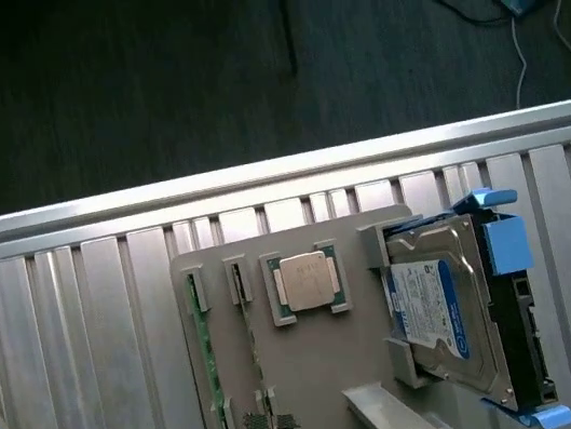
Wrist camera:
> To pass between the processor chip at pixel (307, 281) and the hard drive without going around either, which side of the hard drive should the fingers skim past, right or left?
left
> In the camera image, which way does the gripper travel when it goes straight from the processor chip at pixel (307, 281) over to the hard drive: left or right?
right
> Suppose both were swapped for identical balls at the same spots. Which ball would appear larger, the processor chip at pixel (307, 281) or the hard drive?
the hard drive
